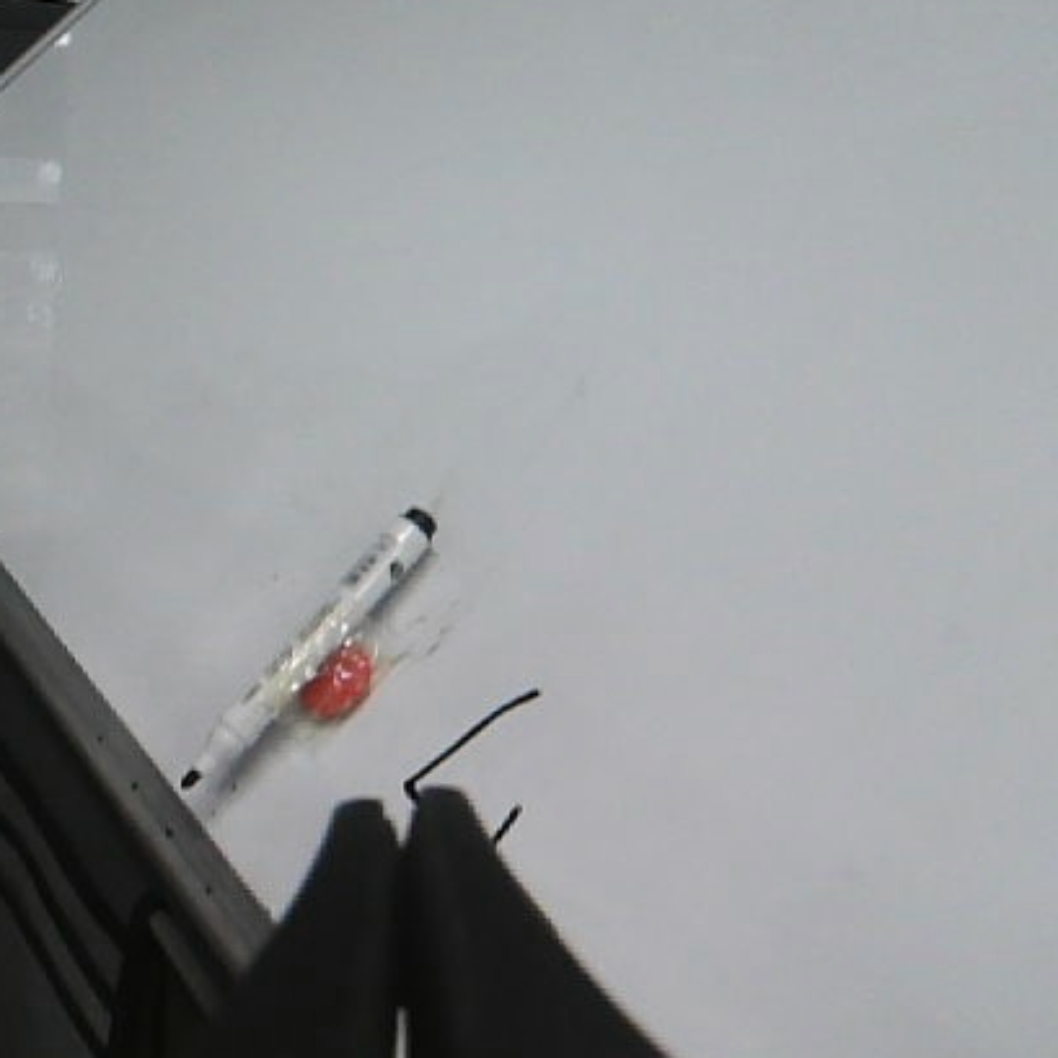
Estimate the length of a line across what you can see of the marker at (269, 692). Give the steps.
Real size ≈ 12.9 cm
Edge pixels: (183, 788), (427, 517)
Size in pixels = √((427 - 183)² + (788 - 517)²) = 365 px
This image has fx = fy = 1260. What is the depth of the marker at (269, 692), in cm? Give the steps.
Depth = focal length · real size / size in pixels = 1260 · 12.9 / 365 = 44.5 cm
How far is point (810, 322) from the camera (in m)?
0.434
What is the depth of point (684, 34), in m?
0.554
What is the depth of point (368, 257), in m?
0.583
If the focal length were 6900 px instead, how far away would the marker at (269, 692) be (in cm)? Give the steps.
Depth = focal length · real size / size in pixels = 6900 · 12.9 / 365 = 243.9 cm
